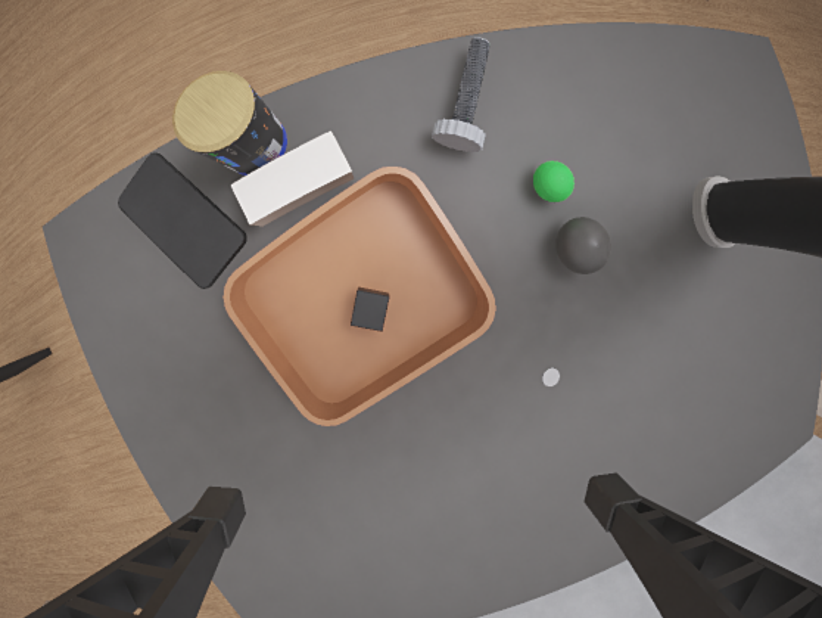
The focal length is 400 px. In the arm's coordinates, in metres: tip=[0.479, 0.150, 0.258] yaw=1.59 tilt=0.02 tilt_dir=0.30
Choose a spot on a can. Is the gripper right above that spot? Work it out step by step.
Can: at (229, 123)
Where the gripper would land: (387, 312)
Gap right in the picture ≈ -0.111 m
Gap up in the picture ≈ 0.160 m
Picture right, in the arm's axes = (cos(yaw), sin(yaw)) = (cos(1.59), sin(1.59)) = (-0.019, 1.000)
Picture up, in the arm's axes = (-sin(yaw), cos(yaw)) = (-1.000, -0.019)
Move = gap right × picture right + gap up × picture up = -0.111 × (-0.019, 1.000) + 0.160 × (-1.000, -0.019) = (-0.158, -0.114) m
New position = tip + move = (0.479, 0.150) + (-0.158, -0.114) = (0.321, 0.036) m
Length of the move = √((-0.158)² + (-0.114)²) = 0.195 m
Lined up (within 0.02 m)? 0.195 ≥ 0.02, so no
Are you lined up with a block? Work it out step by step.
Block: at (370, 309)
Where the gripper would land: (387, 312)
Gap right in the picture ≈ -0.016 m
Gap up in the picture ≈ 0.008 m
Picture right, in the arm's axes = (cos(yaw), sin(yaw)) = (cos(1.59), sin(1.59)) = (-0.019, 1.000)
Picture up, in the arm's axes = (-sin(yaw), cos(yaw)) = (-1.000, -0.019)
Move = gap right × picture right + gap up × picture up = -0.016 × (-0.019, 1.000) + 0.008 × (-1.000, -0.019) = (-0.008, -0.016) m
New position = tip + move = (0.479, 0.150) + (-0.008, -0.016) = (0.471, 0.134) m
Length of the move = √((-0.008)² + (-0.016)²) = 0.018 m
Lined up (within 0.02 m)? 0.018 < 0.02, so yes
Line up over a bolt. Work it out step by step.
Bolt: at (461, 130)
Where the gripper would land: (387, 312)
Gap right in the picture ≈ 0.067 m
Gap up in the picture ≈ 0.169 m
Picture right, in the arm's axes = (cos(yaw), sin(yaw)) = (cos(1.59), sin(1.59)) = (-0.019, 1.000)
Picture up, in the arm's axes = (-sin(yaw), cos(yaw)) = (-1.000, -0.019)
Move = gap right × picture right + gap up × picture up = 0.067 × (-0.019, 1.000) + 0.169 × (-1.000, -0.019) = (-0.170, 0.064) m
New position = tip + move = (0.479, 0.150) + (-0.170, 0.064) = (0.309, 0.214) m
Length of the move = √((-0.170)² + 0.064²) = 0.182 m
Lined up already (within 0.02 m)? 0.182 ≥ 0.02, so no
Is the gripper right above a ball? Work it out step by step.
Ball: at (584, 245)
Where the gripper would land: (387, 312)
Gap right in the picture ≈ 0.180 m
Gap up in the picture ≈ 0.071 m
Picture right, in the arm's axes = (cos(yaw), sin(yaw)) = (cos(1.59), sin(1.59)) = (-0.019, 1.000)
Picture up, in the arm's axes = (-sin(yaw), cos(yaw)) = (-1.000, -0.019)
Move = gap right × picture right + gap up × picture up = 0.180 × (-0.019, 1.000) + 0.071 × (-1.000, -0.019) = (-0.074, 0.179) m
New position = tip + move = (0.479, 0.150) + (-0.074, 0.179) = (0.405, 0.329) m
Length of the move = √((-0.074)² + 0.179²) = 0.194 m
Lined up (within 0.02 m)? 0.194 ≥ 0.02, so no
